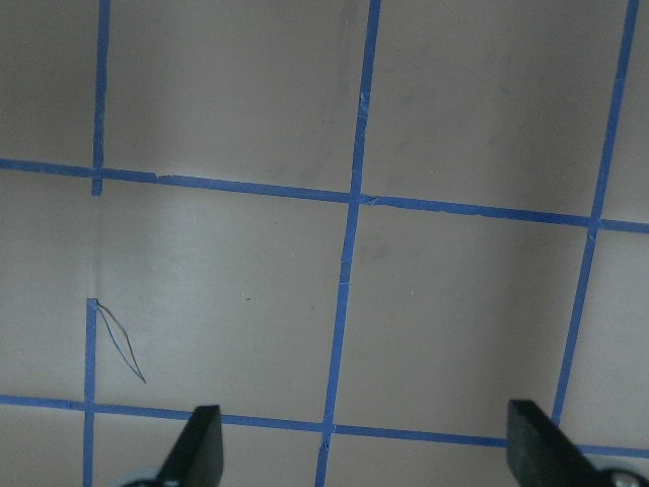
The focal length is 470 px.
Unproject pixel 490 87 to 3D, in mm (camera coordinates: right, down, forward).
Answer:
(154, -146, 443)

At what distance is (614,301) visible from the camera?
1.566ft

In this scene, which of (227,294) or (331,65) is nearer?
(331,65)

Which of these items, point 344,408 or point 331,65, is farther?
point 344,408

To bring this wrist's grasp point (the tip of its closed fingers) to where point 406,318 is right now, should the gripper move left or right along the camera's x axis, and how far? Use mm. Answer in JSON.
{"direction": "right", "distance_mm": 68}

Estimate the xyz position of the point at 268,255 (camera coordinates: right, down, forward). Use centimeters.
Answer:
(-5.7, 1.1, 46.4)

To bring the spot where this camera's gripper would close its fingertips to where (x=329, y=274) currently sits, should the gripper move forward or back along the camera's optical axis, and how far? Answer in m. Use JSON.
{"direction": "forward", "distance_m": 0.308}

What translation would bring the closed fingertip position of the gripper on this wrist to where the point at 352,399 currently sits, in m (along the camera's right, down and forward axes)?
(0.015, 0.103, 0.328)

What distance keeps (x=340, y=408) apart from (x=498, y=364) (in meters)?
0.169

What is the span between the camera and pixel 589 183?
0.458 m

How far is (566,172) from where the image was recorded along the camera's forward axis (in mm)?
456

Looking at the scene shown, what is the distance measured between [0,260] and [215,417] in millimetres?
431

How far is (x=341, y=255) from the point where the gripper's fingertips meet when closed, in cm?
30.8

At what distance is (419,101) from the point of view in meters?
0.444

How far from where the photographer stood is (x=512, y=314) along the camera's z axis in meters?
0.477

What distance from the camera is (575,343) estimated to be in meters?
0.483

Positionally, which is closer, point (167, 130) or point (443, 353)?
point (167, 130)

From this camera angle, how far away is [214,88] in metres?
0.439

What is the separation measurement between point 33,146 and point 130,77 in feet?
0.372

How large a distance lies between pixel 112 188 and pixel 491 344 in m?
0.406

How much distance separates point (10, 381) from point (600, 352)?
0.606 metres

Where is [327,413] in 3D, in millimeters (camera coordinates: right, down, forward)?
(0, 177, 490)

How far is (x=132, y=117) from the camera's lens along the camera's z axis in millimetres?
441

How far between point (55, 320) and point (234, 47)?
1.048 ft

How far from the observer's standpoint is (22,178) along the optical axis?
0.448m
